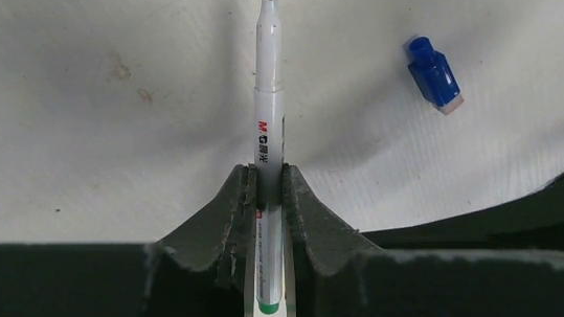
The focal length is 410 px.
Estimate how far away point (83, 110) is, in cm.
14.4
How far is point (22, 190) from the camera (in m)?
0.15
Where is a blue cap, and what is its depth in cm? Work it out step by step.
Pixel: (431, 72)
Opposite edges: (416, 83), (449, 67)
Size in the image = sqrt((449 - 416)^2 + (83 - 67)^2) = 37 px
Actual size ≈ 1.5 cm
Depth = focal length * actual size / size in the image = 410 * 1.5 / 37 = 16.6 cm
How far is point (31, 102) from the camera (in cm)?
13.7
